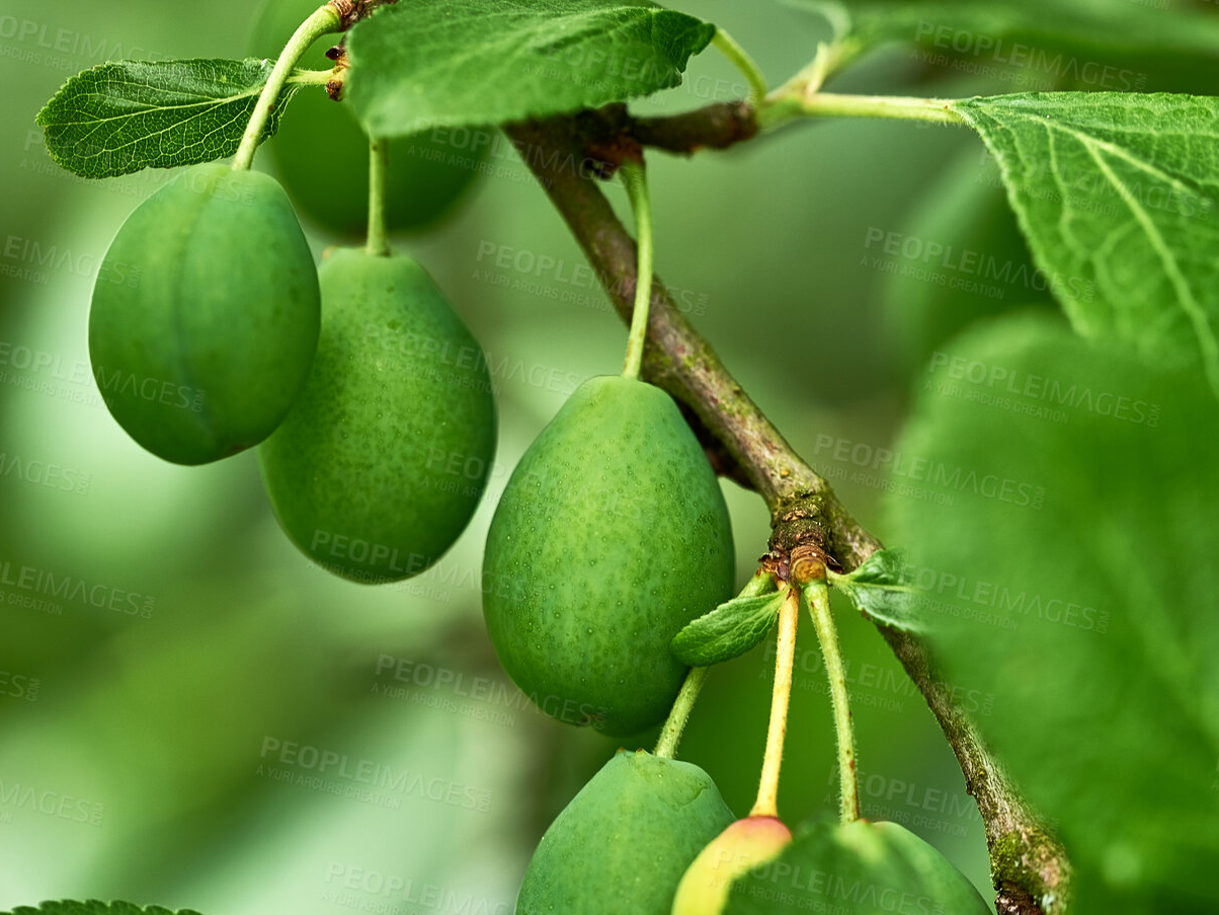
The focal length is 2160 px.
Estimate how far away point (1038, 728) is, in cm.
15.7
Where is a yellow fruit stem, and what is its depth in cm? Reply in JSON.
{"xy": [837, 697], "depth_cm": 20.8}
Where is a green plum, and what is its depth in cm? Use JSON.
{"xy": [606, 556], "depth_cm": 21.3}
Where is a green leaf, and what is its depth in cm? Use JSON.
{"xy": [154, 115], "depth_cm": 22.2}
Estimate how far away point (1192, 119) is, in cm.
20.9
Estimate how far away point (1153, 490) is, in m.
0.154
